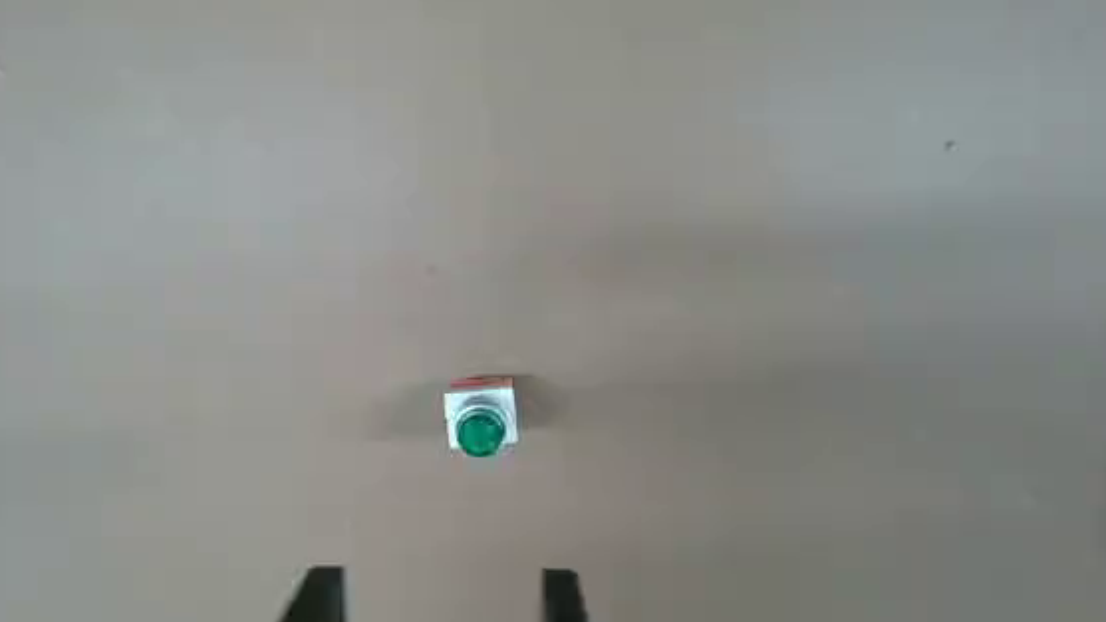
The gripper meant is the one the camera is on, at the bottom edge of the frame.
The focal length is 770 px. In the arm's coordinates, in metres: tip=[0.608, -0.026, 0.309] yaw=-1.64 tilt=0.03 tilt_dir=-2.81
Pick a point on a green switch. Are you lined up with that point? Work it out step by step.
Green switch: at (483, 420)
Going straight down, the gripper lands at: (475, 366)
Gap right in the picture ≈ 0.005 m
Gap up in the picture ≈ -0.017 m
Picture right, in the arm's axes = (cos(yaw), sin(yaw)) = (cos(-1.64), sin(-1.64)) = (-0.069, -0.998)
Picture up, in the arm's axes = (-sin(yaw), cos(yaw)) = (0.998, -0.069)
Move = gap right × picture right + gap up × picture up = 0.005 × (-0.069, -0.998) + (-0.017) × (0.998, -0.069) = (-0.017, -0.004) m
New position = tip + move = (0.608, -0.026) + (-0.017, -0.004) = (0.591, -0.030) m
Distance to move = √((-0.017)² + (-0.004)²) = 0.017 m
Lined up (within 0.02 m)? 0.017 < 0.02, so yes
